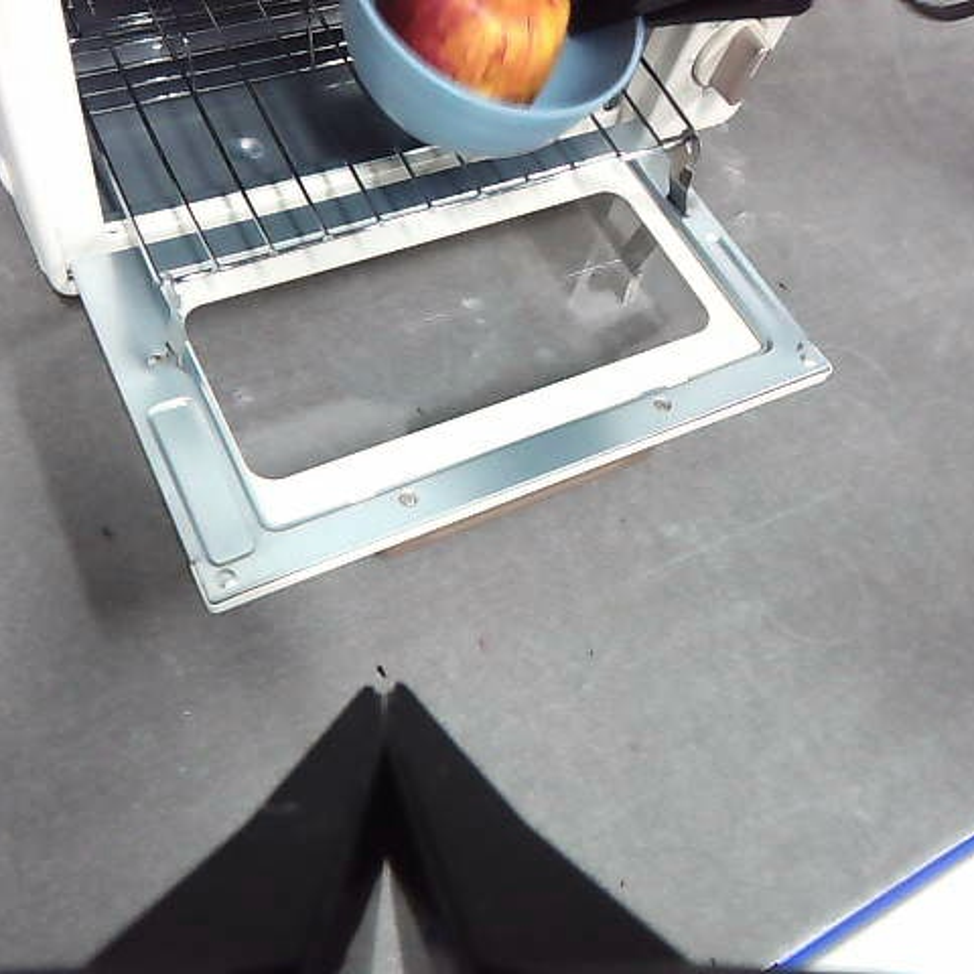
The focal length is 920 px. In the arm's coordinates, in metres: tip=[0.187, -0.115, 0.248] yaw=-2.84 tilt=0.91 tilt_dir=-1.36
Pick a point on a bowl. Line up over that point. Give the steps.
Bowl: pixel (465, 114)
Going straight down, the gripper lands at: (317, 925)
Offset right in the picture ≈ 0.041 m
Offset up in the picture ≈ 0.255 m
Picture right, in the arm's axes = (cos(yaw), sin(yaw)) = (cos(-2.84), sin(-2.84)) = (-0.955, -0.297)
Picture up, in the arm's axes = (-sin(yaw), cos(yaw)) = (0.297, -0.955)
Move = offset right * picture right + offset up * picture up = 0.041 * (-0.955, -0.297) + 0.255 * (0.297, -0.955) = (0.037, -0.256) m
Target = tip + move = (0.187, -0.115) + (0.037, -0.256) = (0.224, -0.371) m
Length of the move = sqrt(0.037^2 + (-0.256)^2) = 0.259 m
Lined up before moving (within 0.02 m)? 0.259 >= 0.02, so no
